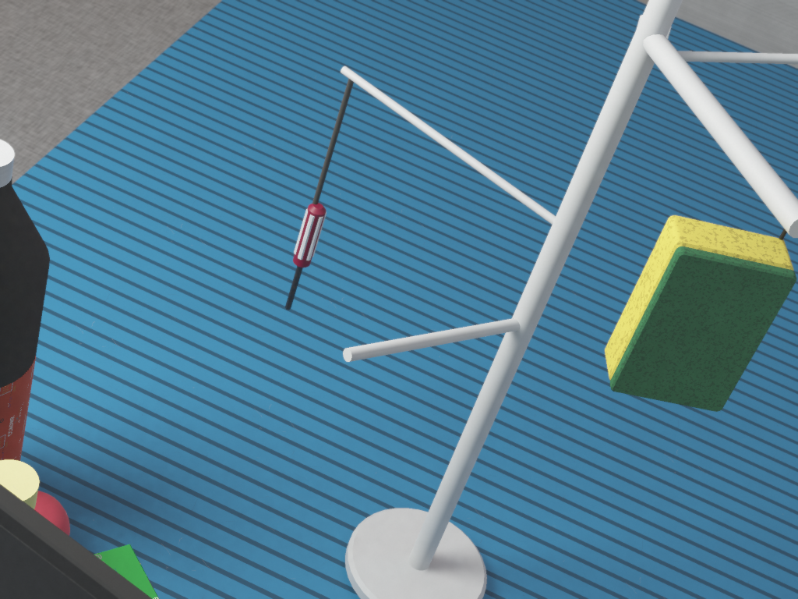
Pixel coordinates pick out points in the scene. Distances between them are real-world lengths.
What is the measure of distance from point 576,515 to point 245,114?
57.4 cm

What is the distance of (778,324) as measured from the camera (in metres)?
1.47

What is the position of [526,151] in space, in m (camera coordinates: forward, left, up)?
(1.587, -0.142, 0.164)

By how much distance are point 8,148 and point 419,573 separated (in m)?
0.45

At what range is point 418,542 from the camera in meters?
1.06

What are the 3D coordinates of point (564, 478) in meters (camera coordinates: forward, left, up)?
(1.212, -0.141, -0.152)

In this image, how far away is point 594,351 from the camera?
4.438 feet

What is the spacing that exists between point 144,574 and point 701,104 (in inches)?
15.57

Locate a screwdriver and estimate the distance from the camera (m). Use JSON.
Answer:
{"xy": [306, 244], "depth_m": 1.007}

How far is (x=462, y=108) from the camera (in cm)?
161.9

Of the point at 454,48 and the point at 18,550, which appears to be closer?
the point at 18,550

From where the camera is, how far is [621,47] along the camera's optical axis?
1.84m

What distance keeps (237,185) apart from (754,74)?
2.677 feet

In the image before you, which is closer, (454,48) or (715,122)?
(715,122)

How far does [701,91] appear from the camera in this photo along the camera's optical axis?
2.427 ft

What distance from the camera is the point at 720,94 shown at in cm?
181.4

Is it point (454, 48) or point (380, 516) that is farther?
point (454, 48)

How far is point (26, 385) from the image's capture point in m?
0.94
